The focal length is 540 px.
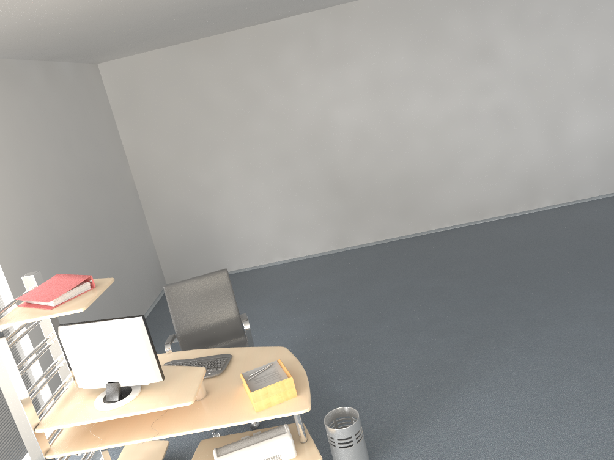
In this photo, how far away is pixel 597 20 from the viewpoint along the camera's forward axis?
251 inches

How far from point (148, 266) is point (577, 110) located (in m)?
5.67

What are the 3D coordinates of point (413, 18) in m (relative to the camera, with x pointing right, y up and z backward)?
(1.26, 2.51, -6.41)

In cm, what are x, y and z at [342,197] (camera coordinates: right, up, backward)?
(46, 42, -703)

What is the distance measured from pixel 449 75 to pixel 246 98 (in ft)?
8.17

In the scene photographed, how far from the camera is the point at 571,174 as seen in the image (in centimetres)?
688

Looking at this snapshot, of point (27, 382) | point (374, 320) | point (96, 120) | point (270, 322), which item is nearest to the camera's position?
point (27, 382)

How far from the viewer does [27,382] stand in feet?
13.8

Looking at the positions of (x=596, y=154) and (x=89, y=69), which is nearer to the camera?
(x=89, y=69)

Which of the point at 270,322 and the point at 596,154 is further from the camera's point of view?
the point at 596,154

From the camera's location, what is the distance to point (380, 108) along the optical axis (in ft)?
22.0

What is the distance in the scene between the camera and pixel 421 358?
167 inches

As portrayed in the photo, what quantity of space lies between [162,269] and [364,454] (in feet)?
16.0

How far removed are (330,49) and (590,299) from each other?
3988 millimetres

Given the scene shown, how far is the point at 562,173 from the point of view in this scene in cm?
687

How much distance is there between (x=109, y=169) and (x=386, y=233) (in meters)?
3.53

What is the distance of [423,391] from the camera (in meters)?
3.82

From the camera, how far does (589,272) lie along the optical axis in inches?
197

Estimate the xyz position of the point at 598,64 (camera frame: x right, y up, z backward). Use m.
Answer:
(3.49, 1.98, -6.51)

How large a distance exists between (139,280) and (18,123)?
245 centimetres

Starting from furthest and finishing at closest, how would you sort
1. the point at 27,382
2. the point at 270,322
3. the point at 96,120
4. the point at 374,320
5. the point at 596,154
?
the point at 596,154 → the point at 96,120 → the point at 270,322 → the point at 374,320 → the point at 27,382

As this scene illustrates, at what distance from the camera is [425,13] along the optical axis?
6396mm
